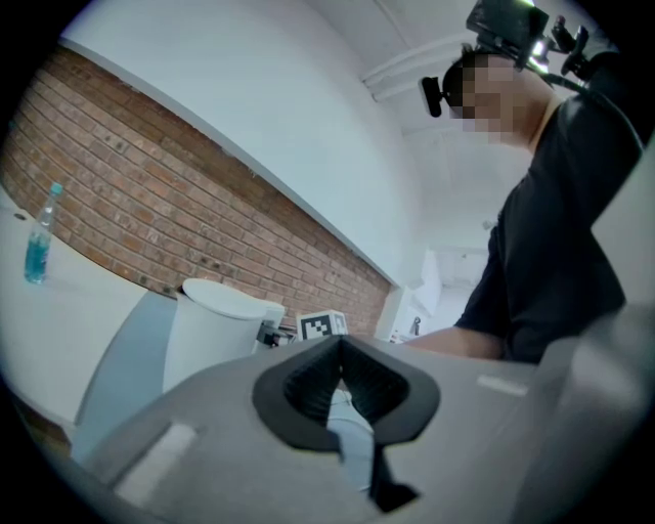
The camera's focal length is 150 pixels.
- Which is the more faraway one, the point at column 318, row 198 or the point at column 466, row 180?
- The point at column 466, row 180
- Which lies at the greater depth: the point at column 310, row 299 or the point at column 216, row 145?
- The point at column 310, row 299
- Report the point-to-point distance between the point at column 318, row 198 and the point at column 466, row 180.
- 2.48 metres
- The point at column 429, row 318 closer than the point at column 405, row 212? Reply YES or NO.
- NO
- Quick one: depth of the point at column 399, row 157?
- 1.43 metres
